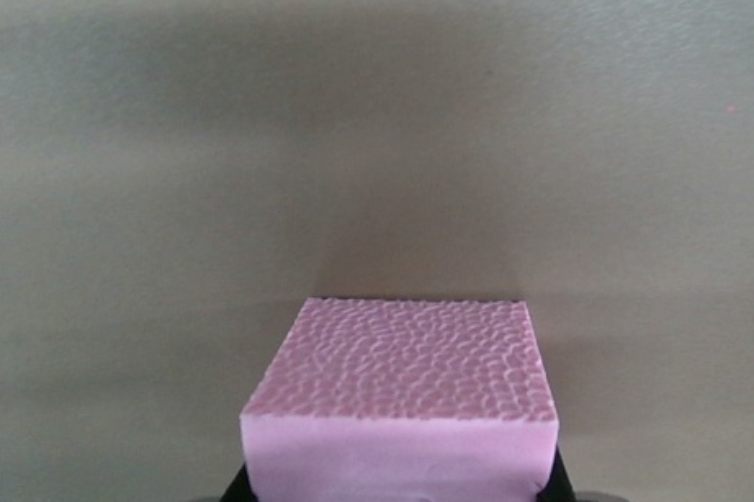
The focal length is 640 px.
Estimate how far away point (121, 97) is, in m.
0.158
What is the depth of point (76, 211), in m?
0.166
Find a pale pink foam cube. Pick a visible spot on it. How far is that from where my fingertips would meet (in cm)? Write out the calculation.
Where the fingertips would meet: pixel (407, 457), depth ≈ 16.4 cm
Pale pink foam cube: pixel (399, 421), depth ≈ 11.6 cm
Forward = object depth − fingertip depth = 11.6 − 16.4 = -4.8 cm
Right of the fingertips ≈ 0.2 cm
Down from the fingertips ≈ -2.4 cm
Straight-line distance = √(forward² + right² + down²) = √((-4.8)² + 0.2² + (-2.4)²) = 5.4 cm
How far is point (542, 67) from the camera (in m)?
0.156
